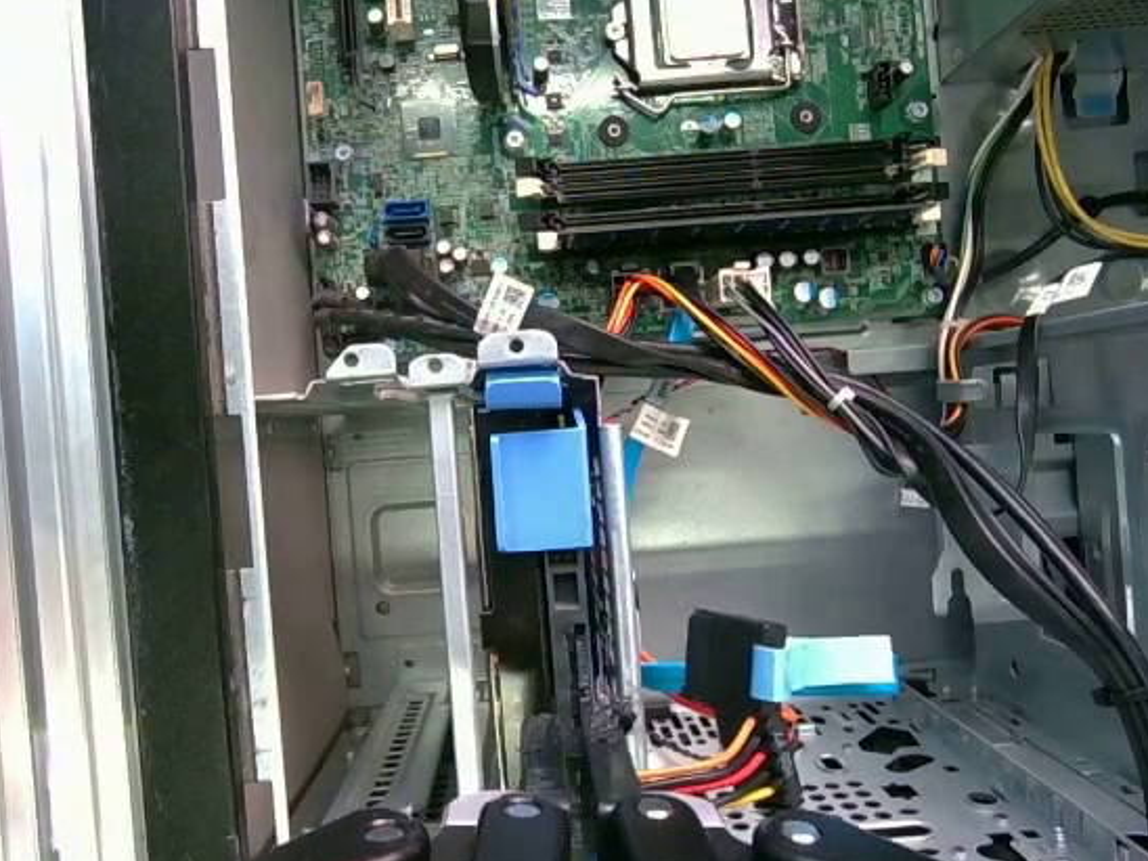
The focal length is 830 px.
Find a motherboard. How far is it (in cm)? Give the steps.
Pixel: (562, 103)
Edge pixels: (306, 119), (933, 119)
Span in the image = 933 - 306 = 627 px
Physical span ~ 24.3 cm
Distance = focal length * physical span / span in the image = 830 * 24.3 / 627 = 32.2 cm
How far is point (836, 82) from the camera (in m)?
0.320
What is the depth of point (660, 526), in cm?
33.8
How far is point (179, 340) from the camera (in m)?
0.163
